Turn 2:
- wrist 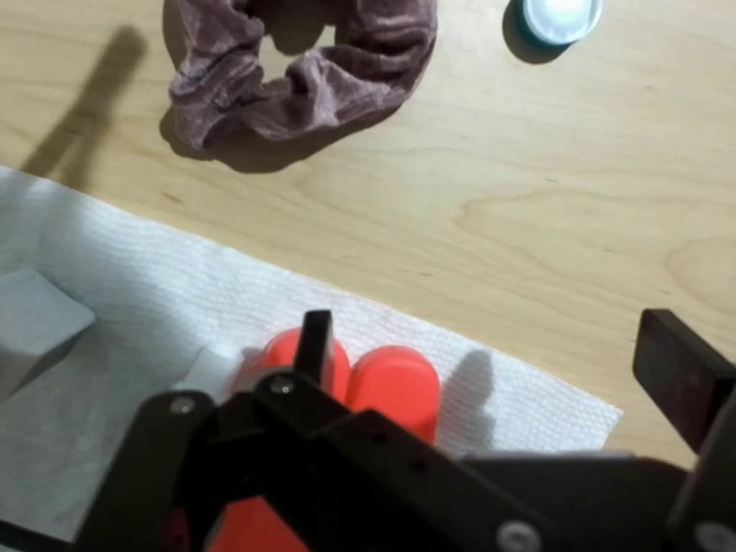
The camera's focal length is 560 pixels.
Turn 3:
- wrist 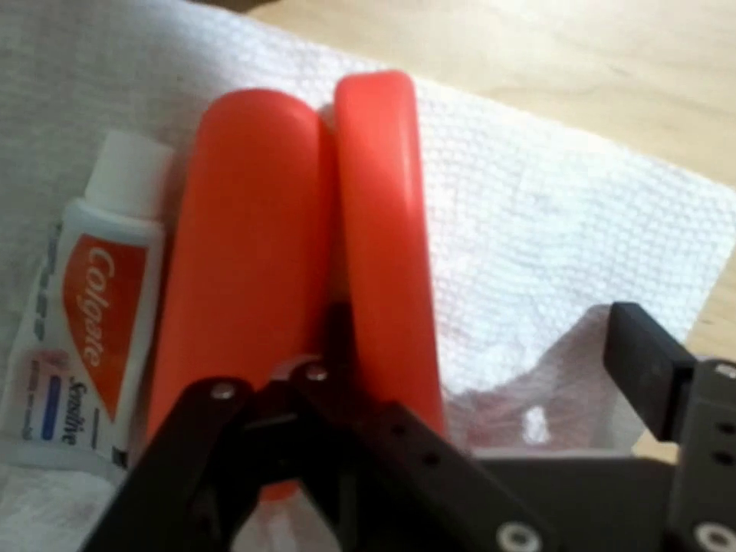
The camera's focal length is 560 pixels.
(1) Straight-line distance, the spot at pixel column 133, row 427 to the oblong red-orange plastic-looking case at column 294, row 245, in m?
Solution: Estimated: 0.076 meters.
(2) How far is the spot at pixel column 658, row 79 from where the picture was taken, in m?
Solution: Depth: 0.165 meters.
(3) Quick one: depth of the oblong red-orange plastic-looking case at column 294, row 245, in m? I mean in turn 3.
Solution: It's about 0.139 meters away.
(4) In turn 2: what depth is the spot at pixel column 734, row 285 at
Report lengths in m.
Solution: Around 0.254 meters.
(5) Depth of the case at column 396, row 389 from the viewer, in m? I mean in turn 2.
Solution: Roughly 0.228 meters.
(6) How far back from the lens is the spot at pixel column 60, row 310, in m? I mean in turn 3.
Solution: Around 0.156 meters.
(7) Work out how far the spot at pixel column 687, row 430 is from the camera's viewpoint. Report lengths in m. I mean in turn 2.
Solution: Somewhere near 0.133 meters.
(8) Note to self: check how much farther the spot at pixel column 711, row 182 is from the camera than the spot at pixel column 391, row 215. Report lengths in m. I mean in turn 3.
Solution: By about 0.037 meters.
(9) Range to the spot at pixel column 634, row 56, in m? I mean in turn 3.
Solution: I'd estimate 0.164 meters.
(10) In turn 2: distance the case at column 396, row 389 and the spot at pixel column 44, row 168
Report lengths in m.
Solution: Just about 0.162 meters.
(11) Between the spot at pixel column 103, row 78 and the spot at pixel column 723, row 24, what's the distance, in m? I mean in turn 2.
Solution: I get 0.255 meters.
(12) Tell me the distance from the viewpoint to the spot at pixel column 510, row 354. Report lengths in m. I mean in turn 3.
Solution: Maybe 0.177 meters.
